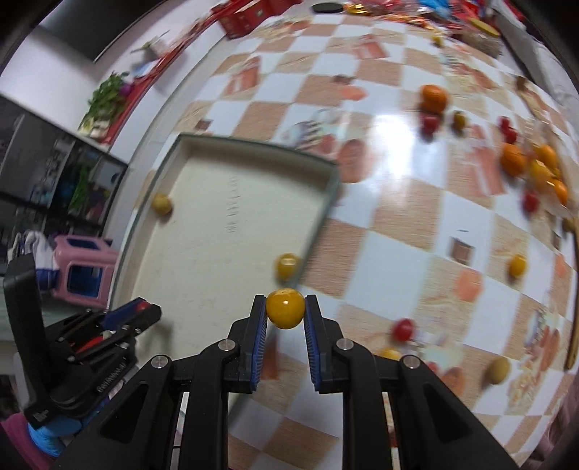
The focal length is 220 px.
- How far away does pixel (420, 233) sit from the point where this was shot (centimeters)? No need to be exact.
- 17 centimetres
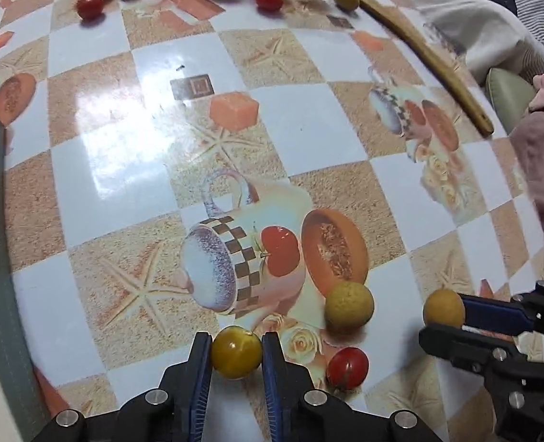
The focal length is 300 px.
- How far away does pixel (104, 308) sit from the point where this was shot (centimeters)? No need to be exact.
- 12 centimetres
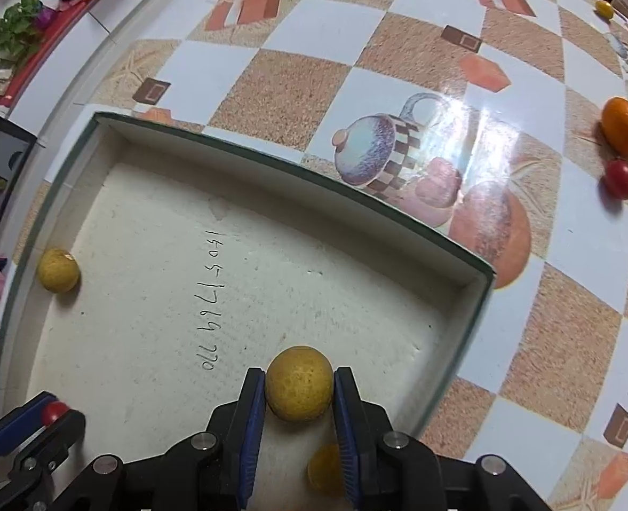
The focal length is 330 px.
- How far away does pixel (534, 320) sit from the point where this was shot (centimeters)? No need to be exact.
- 12 centimetres
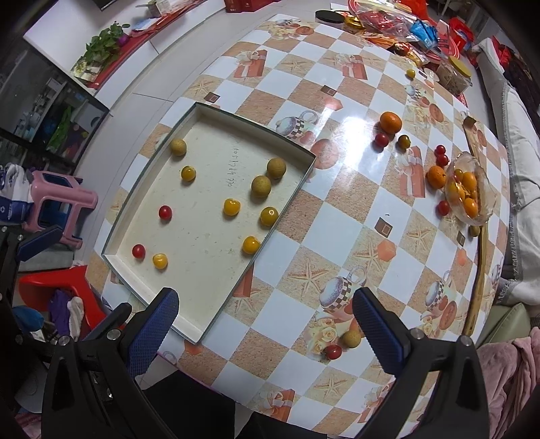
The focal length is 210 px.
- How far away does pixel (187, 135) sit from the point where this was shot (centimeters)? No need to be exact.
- 30 centimetres
